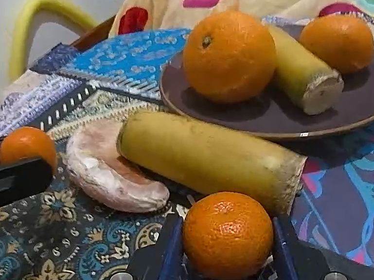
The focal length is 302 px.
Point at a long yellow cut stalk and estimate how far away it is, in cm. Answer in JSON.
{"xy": [209, 163], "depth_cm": 14.4}
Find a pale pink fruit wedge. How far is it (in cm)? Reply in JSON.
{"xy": [115, 177], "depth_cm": 15.9}
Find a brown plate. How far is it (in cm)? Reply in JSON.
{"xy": [370, 116], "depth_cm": 16.7}
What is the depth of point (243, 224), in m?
0.105
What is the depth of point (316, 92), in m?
0.181
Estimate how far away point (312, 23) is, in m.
0.224
